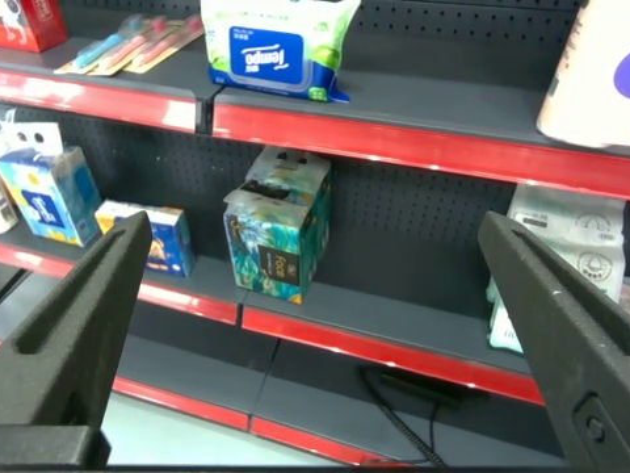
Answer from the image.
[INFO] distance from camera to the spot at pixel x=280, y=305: 749 mm
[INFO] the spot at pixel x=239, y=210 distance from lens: 657 mm
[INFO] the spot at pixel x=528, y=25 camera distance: 651 mm
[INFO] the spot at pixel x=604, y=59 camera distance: 403 mm
